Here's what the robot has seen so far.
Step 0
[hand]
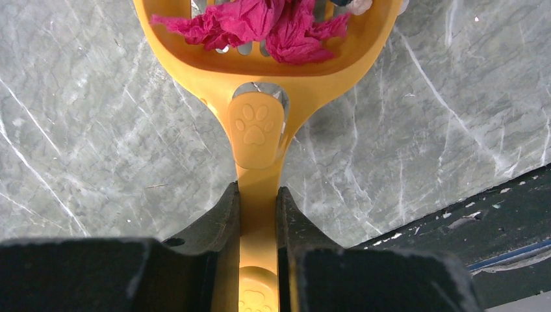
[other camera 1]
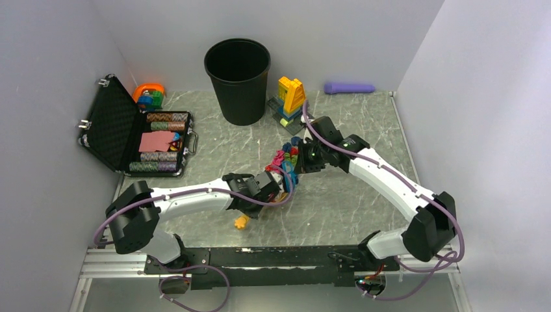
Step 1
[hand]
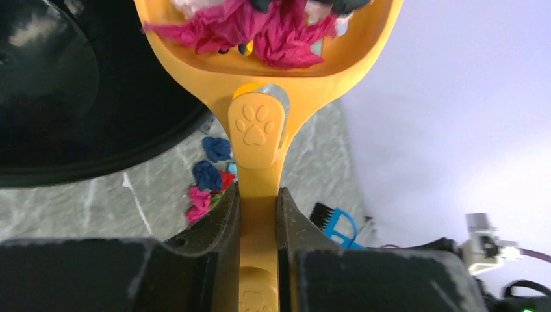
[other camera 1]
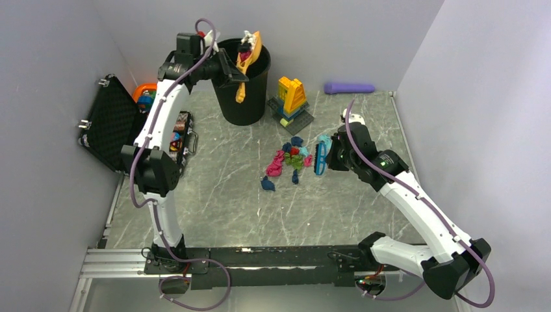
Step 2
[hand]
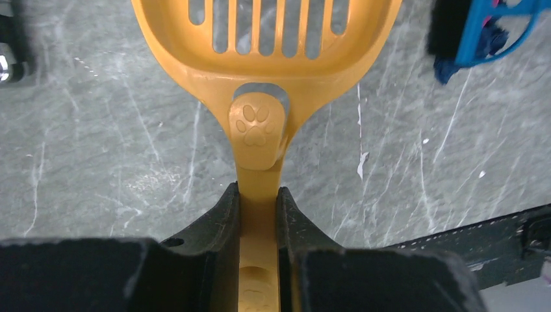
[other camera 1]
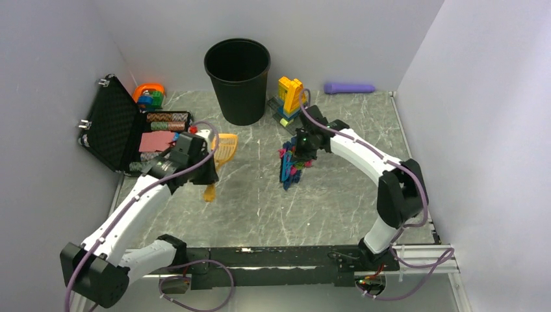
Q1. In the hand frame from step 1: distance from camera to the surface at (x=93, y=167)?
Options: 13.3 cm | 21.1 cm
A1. 13.3 cm

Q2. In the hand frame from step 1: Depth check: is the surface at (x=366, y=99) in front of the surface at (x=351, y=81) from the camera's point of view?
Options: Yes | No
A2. No

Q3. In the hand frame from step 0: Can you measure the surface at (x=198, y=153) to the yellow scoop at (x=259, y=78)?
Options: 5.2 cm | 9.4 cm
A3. 9.4 cm

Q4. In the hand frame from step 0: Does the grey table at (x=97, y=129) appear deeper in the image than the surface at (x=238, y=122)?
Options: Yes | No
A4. Yes

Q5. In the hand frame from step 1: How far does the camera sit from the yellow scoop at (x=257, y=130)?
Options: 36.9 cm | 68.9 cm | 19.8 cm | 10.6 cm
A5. 10.6 cm

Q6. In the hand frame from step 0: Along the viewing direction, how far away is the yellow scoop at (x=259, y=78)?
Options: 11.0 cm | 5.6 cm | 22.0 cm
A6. 11.0 cm

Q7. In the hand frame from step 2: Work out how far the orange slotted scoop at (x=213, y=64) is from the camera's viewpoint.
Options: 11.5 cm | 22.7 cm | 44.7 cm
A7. 11.5 cm

